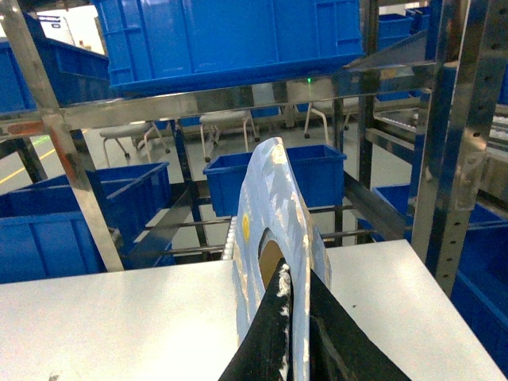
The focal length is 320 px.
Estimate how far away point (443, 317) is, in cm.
49.1
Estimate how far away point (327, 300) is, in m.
0.076
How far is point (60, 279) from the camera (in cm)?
68.3
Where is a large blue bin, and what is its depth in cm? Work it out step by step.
Pixel: (168, 45)
Edges: (107, 47), (361, 47)
Apparent span = 361 - 107 = 254 px
Actual span ≈ 40.5 cm
Distance from the camera = focal length * actual span / apparent span = 320 * 40.5 / 254 = 51.0 cm
